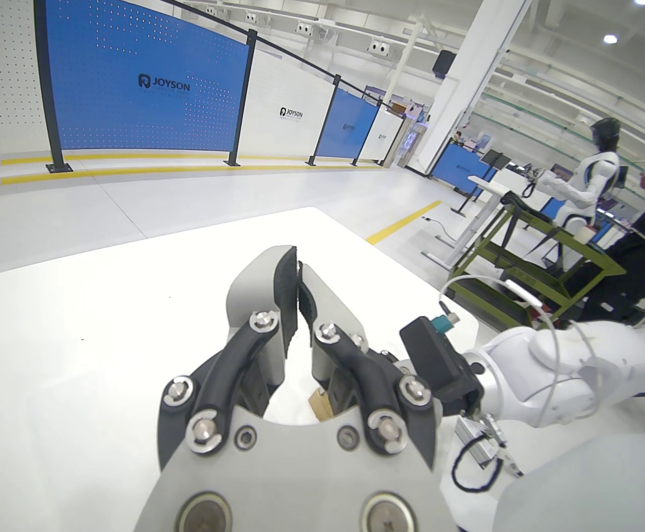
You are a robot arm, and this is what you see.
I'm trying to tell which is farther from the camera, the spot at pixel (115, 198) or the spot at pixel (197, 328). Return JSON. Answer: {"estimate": "spot at pixel (115, 198)"}
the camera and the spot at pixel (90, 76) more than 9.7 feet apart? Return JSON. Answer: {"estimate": false}
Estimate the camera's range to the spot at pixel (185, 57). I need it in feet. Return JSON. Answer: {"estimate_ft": 5.4}
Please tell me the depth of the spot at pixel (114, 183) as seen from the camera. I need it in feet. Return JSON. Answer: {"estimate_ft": 5.1}
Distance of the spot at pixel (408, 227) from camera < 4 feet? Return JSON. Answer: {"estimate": false}
